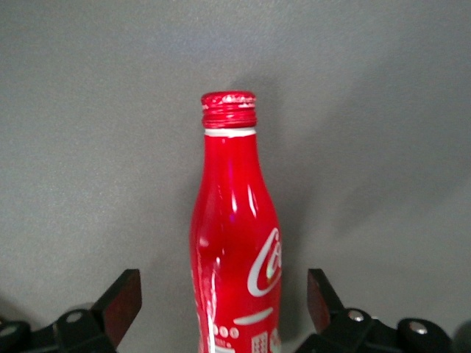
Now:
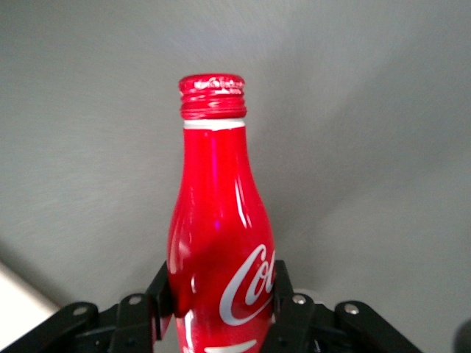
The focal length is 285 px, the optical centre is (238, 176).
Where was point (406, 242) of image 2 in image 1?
[423, 242]
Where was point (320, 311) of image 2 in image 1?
on the gripper
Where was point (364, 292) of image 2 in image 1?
[375, 303]
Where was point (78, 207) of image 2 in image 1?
[31, 221]
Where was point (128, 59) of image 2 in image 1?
[70, 43]
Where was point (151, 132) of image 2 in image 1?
[106, 128]
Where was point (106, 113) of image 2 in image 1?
[51, 109]
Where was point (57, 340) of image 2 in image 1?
on the gripper
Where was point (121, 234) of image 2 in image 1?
[83, 249]
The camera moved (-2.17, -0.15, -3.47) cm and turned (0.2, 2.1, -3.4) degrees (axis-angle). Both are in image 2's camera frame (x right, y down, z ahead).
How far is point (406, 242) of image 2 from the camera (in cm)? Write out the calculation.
In image 1: (423, 242)
Lens distortion: small
Without the rotation = (423, 242) rotated by (-0.2, -2.1, 3.4) degrees = (405, 252)
Shift in y = 252 − 242 = 10 px
Pixels from centre = 252 − 176 = 76 px
Depth = (focal length × move down − pixels from centre × move ahead) / shift = (285 × (-0.15) − 76 × (-3.47)) / 10 = (-42.75 − (-263.72)) / 10 = 220.97 / 10 = 22.1 cm
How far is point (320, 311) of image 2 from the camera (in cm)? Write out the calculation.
In image 1: it moves with the camera, so can't triangulate
Depth ≈ 10.6 cm
